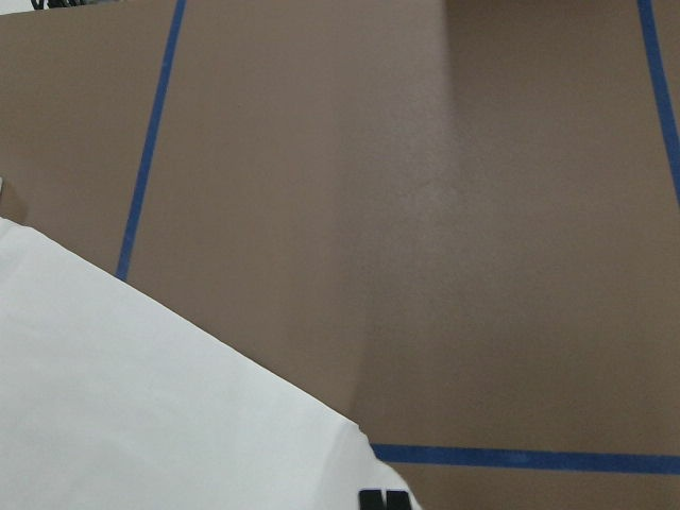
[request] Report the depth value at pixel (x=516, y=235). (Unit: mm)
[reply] 335
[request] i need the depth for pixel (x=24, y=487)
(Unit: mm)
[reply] 326
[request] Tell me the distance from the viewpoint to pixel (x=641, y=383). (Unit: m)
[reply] 0.291
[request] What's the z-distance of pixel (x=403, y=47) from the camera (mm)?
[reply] 409
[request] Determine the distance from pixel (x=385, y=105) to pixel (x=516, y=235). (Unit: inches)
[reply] 5.8
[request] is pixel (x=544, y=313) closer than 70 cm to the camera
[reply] yes
